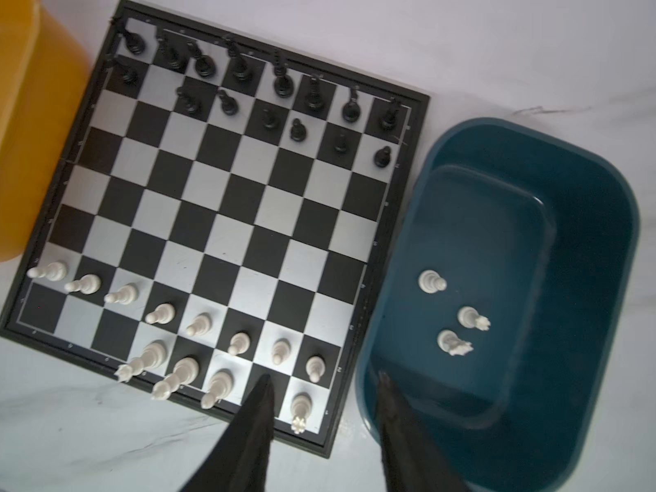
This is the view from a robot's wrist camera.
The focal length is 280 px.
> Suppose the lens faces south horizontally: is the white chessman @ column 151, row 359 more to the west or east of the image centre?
east
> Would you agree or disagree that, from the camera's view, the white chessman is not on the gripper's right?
agree
